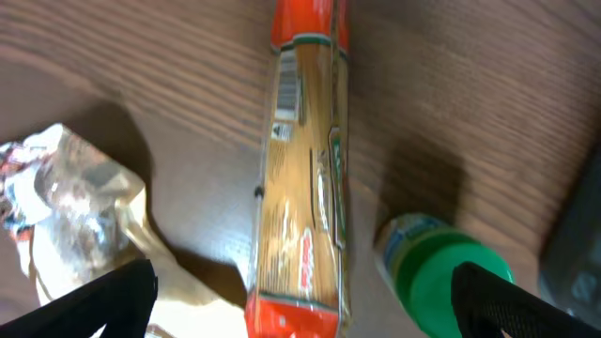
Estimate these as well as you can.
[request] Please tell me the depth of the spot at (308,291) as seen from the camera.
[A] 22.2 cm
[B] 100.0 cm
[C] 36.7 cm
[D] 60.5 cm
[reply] A
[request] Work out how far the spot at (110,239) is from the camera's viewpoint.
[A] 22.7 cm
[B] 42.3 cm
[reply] A
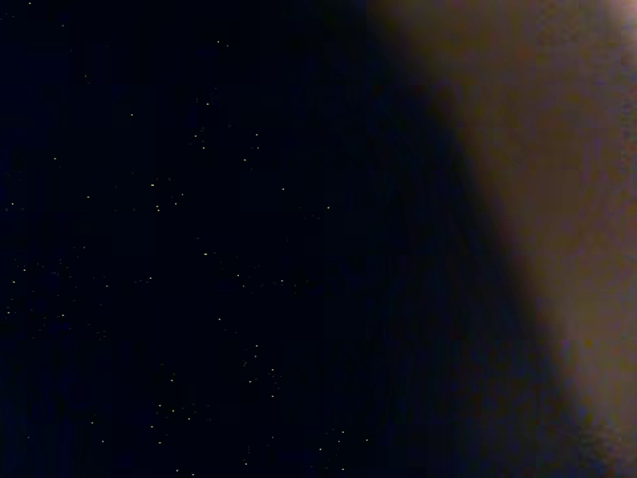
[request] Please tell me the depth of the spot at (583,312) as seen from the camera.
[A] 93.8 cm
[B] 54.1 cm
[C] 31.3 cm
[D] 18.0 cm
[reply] D
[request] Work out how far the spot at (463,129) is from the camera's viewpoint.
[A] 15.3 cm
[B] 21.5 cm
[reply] A
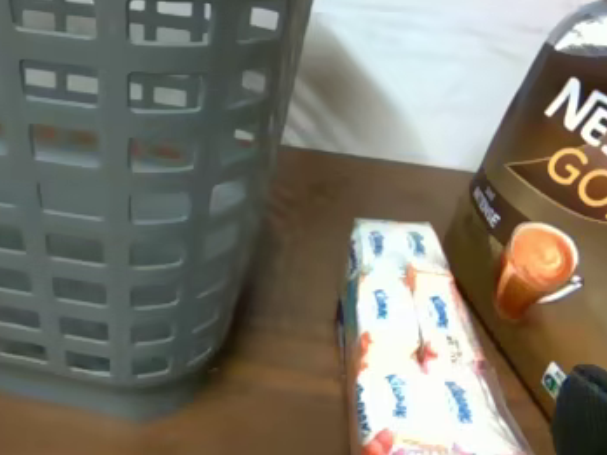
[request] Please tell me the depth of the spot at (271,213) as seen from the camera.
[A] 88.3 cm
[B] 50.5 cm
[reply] B
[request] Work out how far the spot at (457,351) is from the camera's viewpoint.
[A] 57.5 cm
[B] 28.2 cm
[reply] B
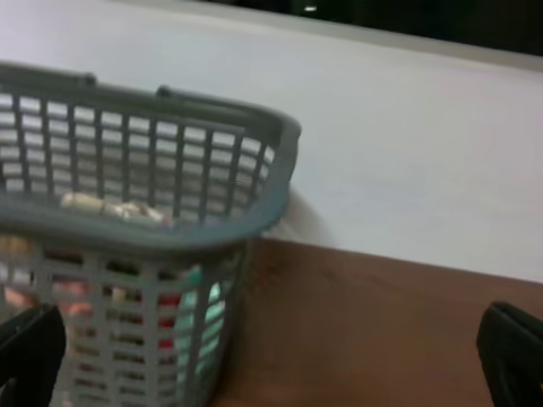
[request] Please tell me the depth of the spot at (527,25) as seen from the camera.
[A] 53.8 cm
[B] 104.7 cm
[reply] A
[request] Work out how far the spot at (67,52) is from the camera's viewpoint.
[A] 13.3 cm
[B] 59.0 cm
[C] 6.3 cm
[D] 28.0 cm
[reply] B
